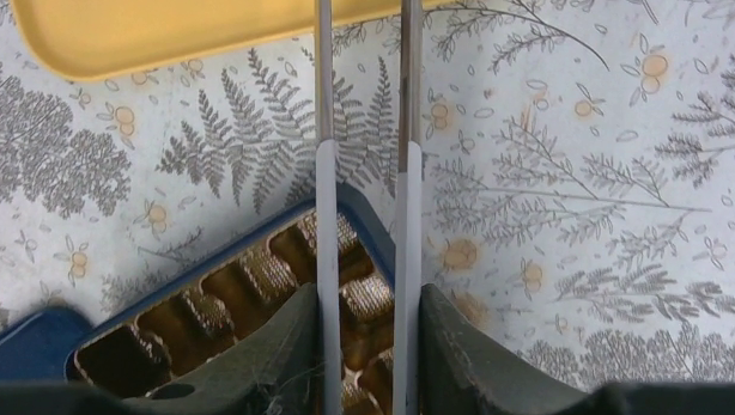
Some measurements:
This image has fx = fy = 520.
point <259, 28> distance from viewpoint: 11 inches
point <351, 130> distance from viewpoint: 12 inches
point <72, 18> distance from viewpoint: 12 inches
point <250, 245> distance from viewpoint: 10 inches
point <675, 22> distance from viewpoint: 11 inches
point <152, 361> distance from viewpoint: 12 inches
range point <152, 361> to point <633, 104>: 12 inches
